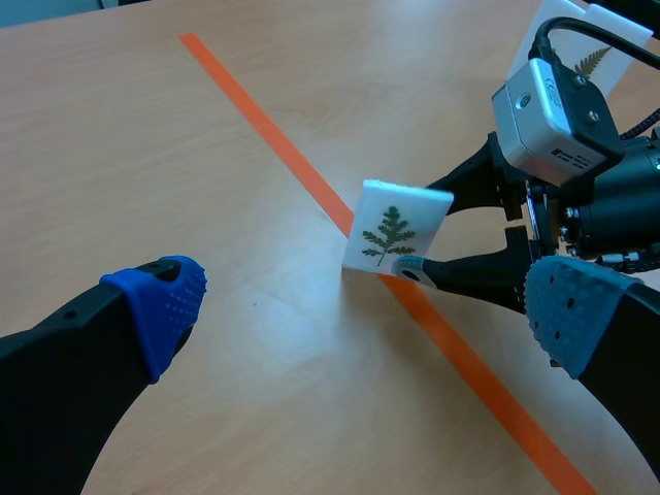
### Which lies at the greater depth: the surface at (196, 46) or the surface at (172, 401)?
It's the surface at (196, 46).

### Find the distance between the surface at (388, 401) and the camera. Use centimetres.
It's 25.6 centimetres away.

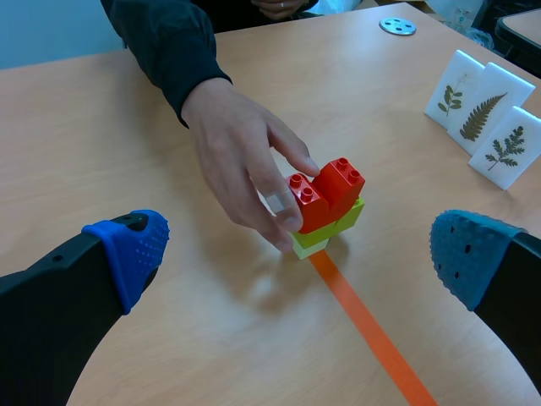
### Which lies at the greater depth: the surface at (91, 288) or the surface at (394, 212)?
It's the surface at (394, 212).

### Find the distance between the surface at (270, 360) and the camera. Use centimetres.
It's 27.2 centimetres away.

